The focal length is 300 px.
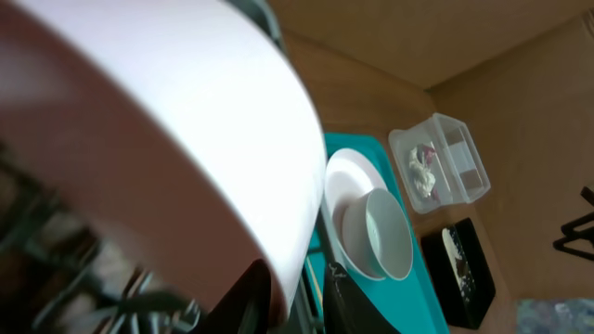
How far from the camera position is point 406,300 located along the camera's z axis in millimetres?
471

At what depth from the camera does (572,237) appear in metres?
0.48

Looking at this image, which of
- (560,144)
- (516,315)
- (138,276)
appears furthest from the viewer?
(516,315)

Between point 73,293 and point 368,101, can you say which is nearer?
point 73,293

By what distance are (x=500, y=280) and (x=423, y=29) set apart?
0.86 m

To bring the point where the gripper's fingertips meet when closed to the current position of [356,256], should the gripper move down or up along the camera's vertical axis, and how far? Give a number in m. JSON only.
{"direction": "down", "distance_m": 0.074}

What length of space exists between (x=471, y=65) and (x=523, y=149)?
321mm

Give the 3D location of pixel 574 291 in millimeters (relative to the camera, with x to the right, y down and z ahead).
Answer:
(856, 383, 924)

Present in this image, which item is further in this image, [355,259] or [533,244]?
[533,244]

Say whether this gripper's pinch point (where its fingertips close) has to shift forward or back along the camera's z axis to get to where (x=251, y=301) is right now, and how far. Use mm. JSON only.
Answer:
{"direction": "back", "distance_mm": 28}

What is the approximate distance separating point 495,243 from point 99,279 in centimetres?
119.1

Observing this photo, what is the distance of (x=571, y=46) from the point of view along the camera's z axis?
865mm

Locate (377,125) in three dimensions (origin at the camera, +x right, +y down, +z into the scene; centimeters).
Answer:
(16.5, -8.8, 62.8)

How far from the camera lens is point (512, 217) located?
3.278 ft

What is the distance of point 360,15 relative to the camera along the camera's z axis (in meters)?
0.50

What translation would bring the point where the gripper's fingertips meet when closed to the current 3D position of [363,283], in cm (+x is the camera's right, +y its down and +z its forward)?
(8.8, 12.1, 30.7)

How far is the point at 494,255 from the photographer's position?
1.03 m

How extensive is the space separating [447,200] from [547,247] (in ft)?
2.09

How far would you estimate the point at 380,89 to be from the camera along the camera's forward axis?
2.348ft

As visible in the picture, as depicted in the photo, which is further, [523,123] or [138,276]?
[523,123]

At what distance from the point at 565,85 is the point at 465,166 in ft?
1.37

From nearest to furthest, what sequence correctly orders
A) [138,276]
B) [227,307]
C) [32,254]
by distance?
[227,307] → [32,254] → [138,276]

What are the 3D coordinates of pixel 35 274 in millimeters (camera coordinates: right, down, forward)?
(-144, 58, 164)

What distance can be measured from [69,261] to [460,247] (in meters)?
0.81

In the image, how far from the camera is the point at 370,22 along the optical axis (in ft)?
1.75

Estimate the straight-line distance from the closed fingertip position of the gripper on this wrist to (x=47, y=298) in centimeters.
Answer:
15.7

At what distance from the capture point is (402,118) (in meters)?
0.77
